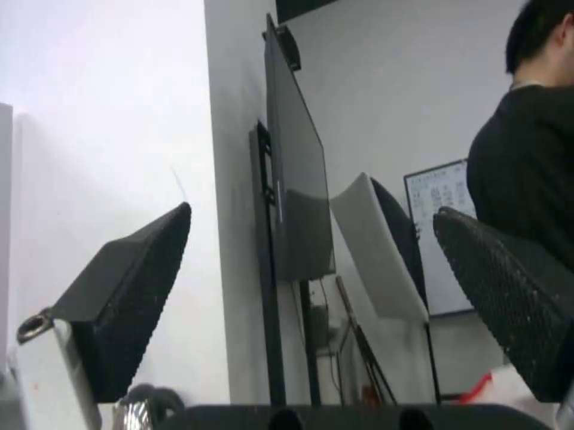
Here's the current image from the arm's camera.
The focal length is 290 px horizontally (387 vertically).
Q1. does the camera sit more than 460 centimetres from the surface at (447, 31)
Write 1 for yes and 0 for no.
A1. 0

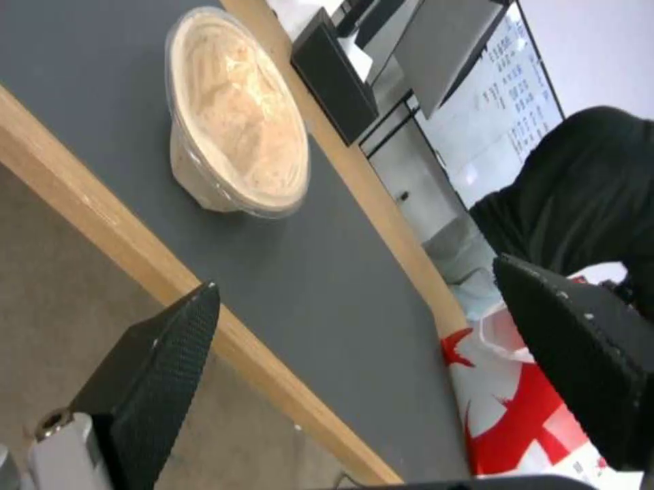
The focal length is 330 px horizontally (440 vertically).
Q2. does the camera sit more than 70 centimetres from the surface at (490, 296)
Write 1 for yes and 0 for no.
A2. 1

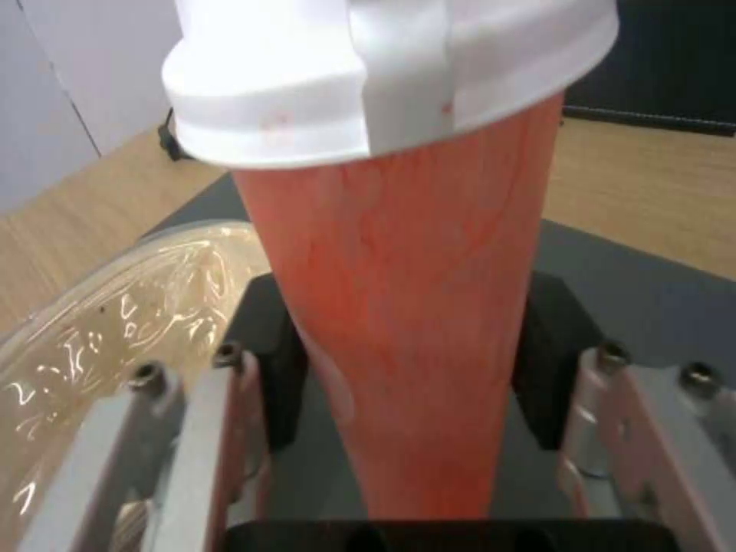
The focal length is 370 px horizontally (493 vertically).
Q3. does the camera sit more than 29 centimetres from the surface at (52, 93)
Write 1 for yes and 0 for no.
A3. 1

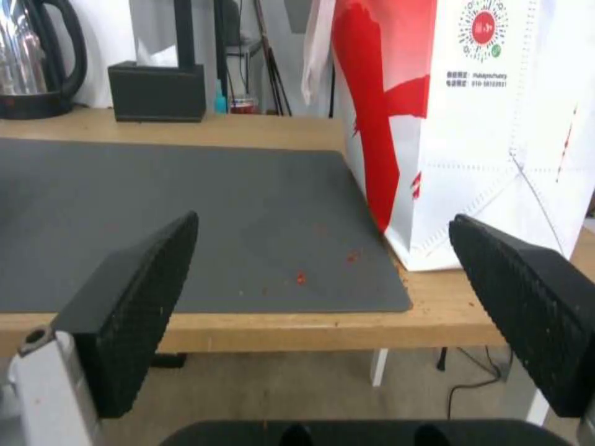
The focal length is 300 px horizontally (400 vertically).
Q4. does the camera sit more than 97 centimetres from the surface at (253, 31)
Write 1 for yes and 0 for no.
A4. 1

